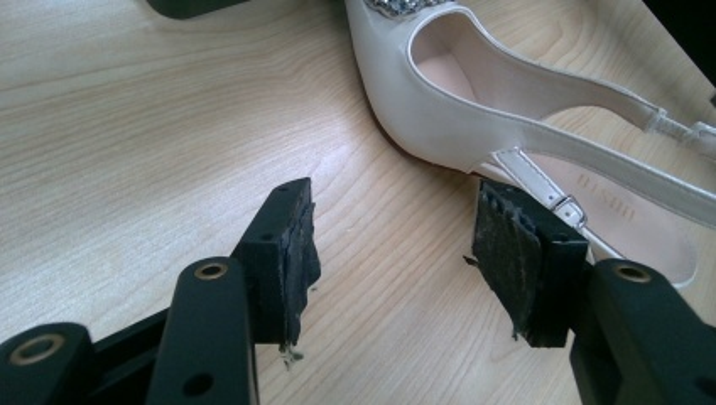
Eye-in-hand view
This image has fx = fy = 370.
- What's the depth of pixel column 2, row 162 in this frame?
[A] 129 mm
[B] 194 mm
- A
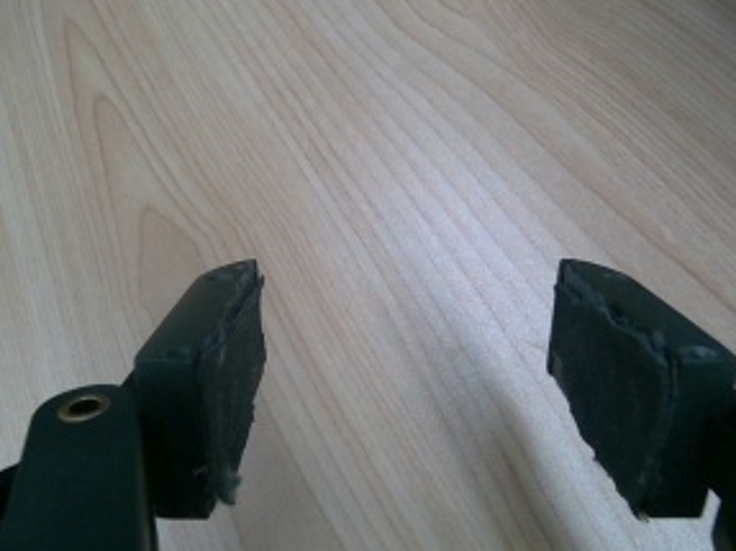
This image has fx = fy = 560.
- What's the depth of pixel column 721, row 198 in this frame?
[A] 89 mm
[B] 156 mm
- B
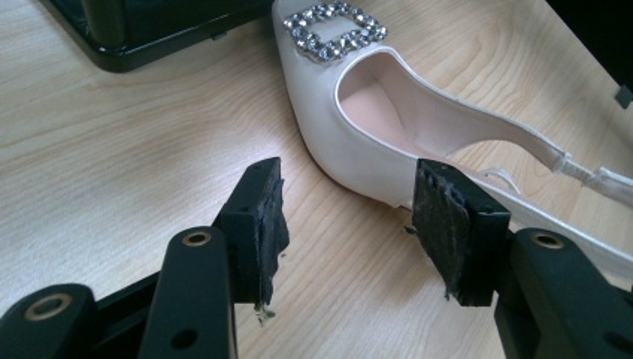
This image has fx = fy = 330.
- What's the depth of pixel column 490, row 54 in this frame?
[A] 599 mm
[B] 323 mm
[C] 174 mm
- B
